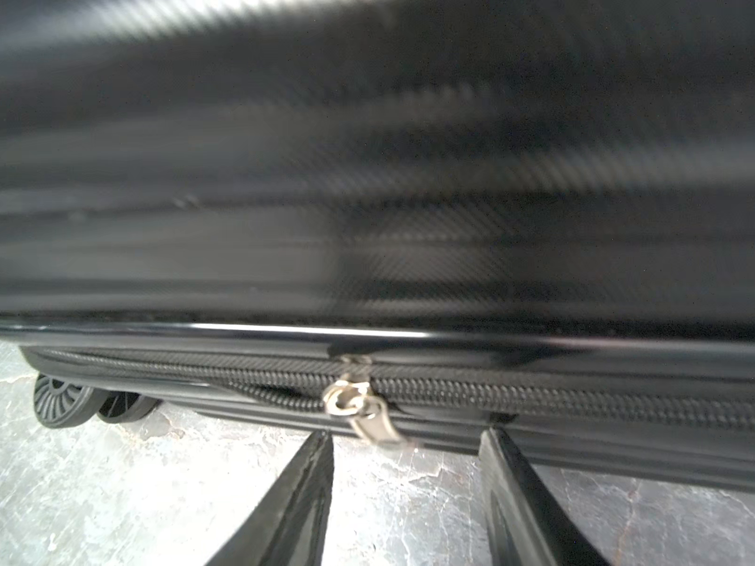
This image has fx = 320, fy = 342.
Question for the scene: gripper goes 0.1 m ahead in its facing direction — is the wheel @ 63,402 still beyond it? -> no
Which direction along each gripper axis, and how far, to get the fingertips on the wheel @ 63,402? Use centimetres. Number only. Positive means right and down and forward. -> [-17.9, 4.0, 5.5]
